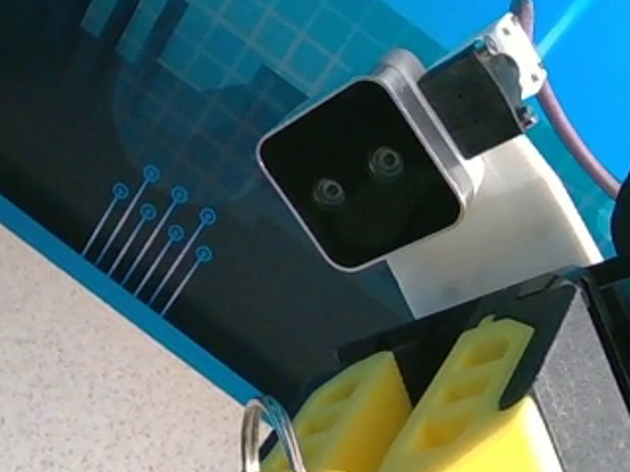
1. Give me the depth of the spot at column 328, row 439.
Approximately 146mm.
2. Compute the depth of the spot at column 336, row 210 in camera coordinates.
Approximately 191mm.
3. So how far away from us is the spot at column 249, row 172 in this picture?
Approximately 763mm.
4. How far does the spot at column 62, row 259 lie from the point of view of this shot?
Approximately 825mm.
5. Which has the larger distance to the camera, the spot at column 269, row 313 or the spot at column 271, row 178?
The spot at column 269, row 313.
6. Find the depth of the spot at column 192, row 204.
Approximately 792mm.
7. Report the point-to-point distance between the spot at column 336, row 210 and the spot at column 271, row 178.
Approximately 18mm.
